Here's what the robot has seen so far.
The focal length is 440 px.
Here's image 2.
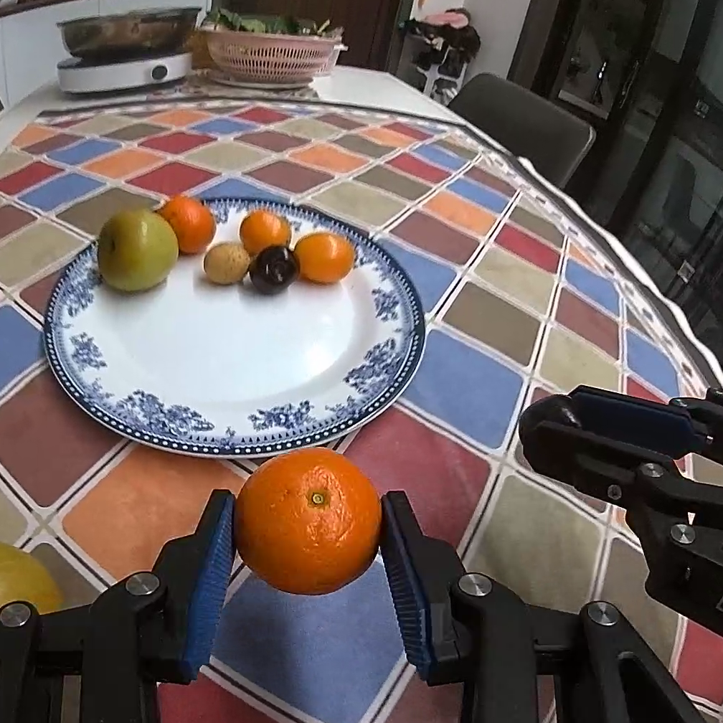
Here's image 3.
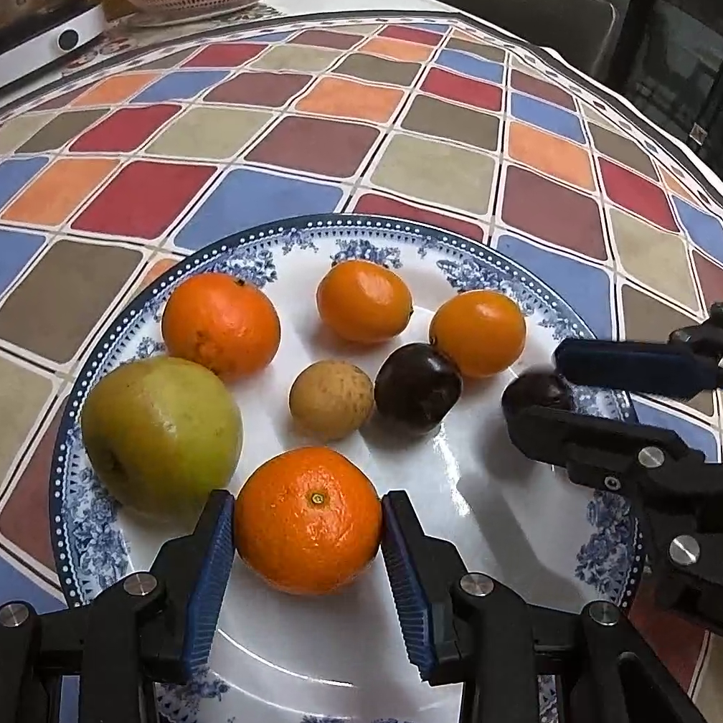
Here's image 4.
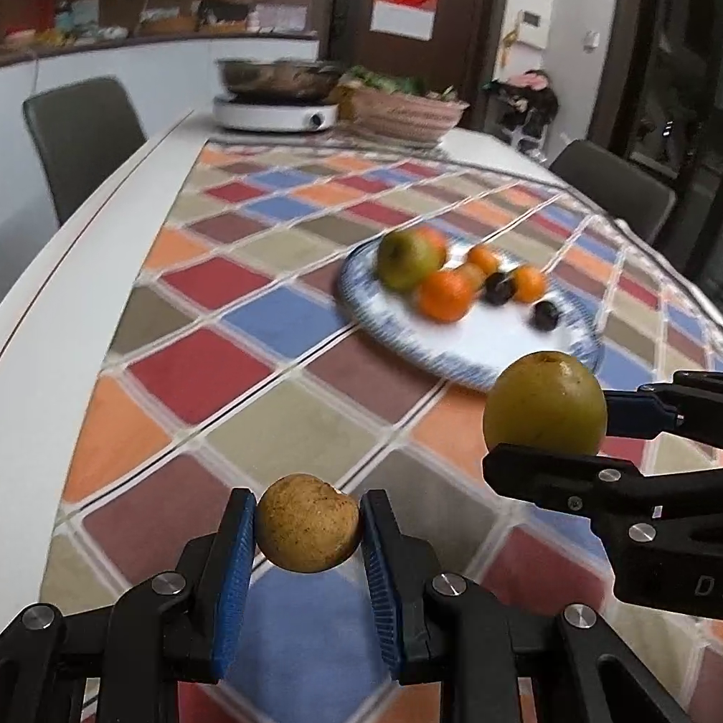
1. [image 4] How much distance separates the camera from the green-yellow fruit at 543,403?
5.0 in.
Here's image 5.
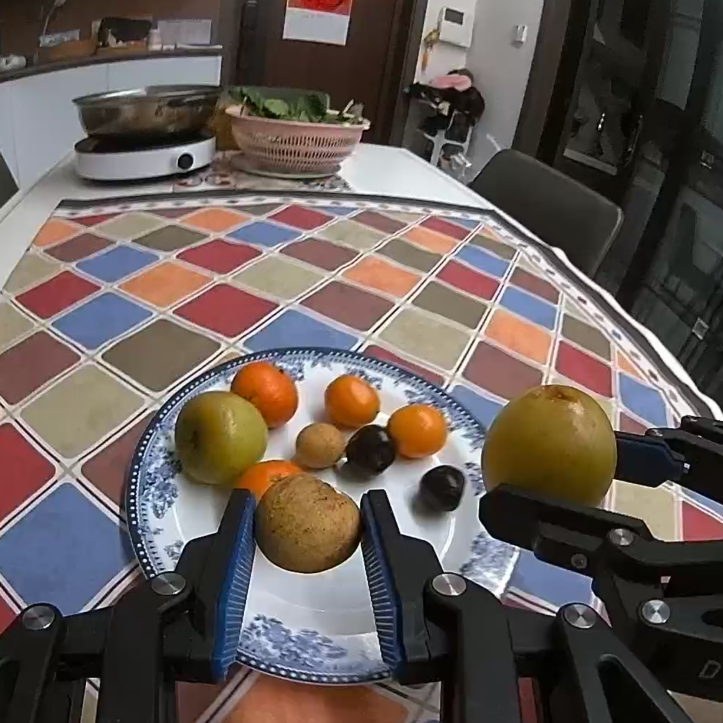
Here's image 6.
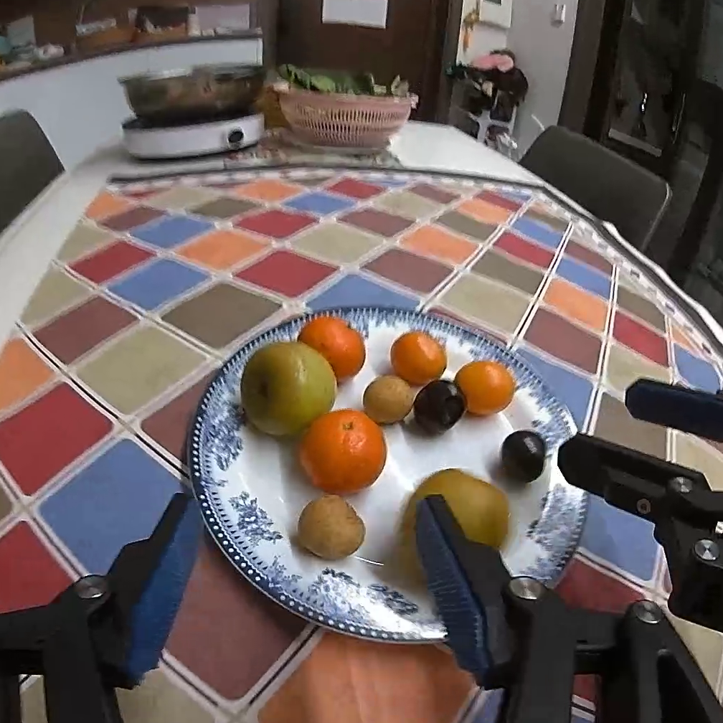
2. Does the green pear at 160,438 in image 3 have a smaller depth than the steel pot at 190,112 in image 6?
Yep.
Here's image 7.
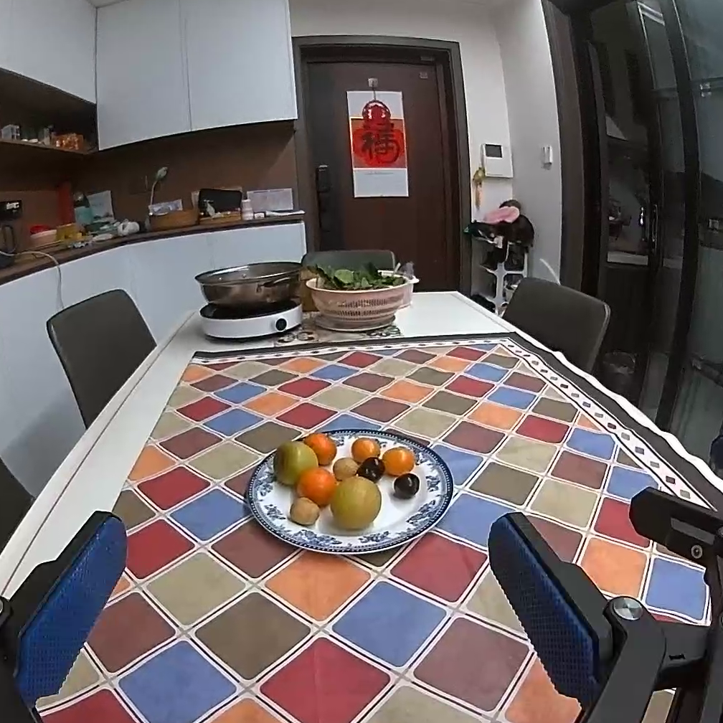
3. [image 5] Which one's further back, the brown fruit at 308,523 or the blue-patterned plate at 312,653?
The blue-patterned plate.
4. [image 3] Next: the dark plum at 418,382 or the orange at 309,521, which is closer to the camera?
The orange.
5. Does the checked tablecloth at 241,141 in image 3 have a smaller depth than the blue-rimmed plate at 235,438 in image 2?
Nope.
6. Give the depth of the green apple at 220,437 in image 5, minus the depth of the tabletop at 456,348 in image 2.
-1.9 in.
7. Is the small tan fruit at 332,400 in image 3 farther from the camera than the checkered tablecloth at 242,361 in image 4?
Nope.
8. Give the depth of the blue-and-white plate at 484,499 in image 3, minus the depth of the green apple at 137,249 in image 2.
-3.1 in.
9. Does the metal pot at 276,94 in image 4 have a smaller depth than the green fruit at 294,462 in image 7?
Nope.
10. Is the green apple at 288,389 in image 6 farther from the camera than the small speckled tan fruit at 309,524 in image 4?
Yep.
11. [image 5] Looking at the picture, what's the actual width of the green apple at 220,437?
1.9 in.
